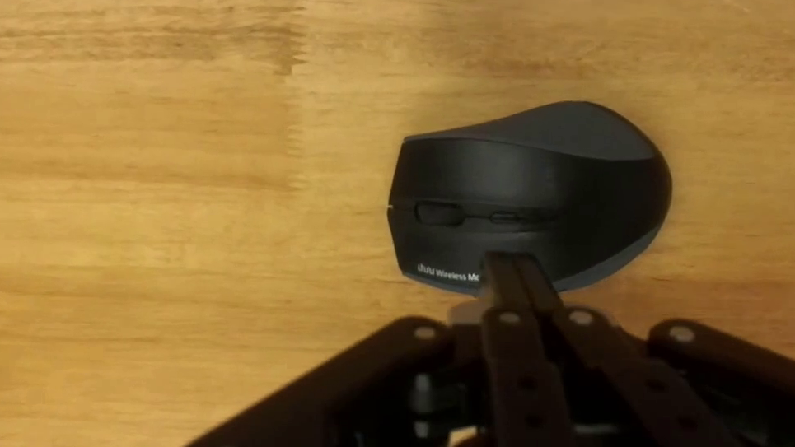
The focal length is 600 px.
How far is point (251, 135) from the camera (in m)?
0.240
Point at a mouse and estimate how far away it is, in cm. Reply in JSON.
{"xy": [509, 172], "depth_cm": 20.6}
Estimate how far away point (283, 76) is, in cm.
23.5
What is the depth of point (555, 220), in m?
0.206
